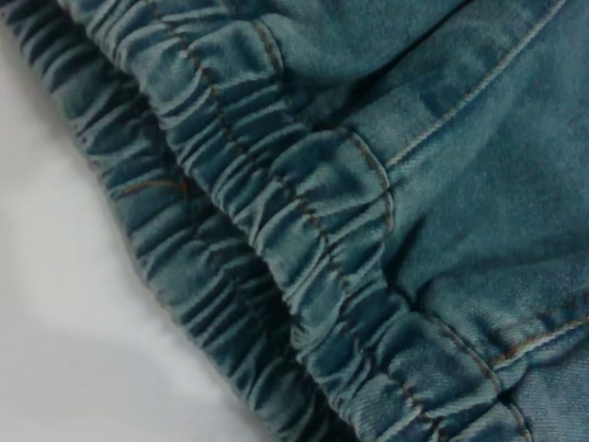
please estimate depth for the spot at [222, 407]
Looks like 19.9 cm.

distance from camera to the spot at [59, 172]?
18.9 cm, roughly.

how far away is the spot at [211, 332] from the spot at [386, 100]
Approximately 9.2 cm.

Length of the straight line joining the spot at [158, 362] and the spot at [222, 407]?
2.4 cm

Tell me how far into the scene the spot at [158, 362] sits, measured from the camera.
It's about 19.3 cm away.

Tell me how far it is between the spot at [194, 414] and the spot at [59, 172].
Straight line: 8.0 cm.

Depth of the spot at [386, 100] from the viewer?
Estimated at 21.6 cm.

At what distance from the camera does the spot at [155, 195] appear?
About 19.3 cm from the camera.

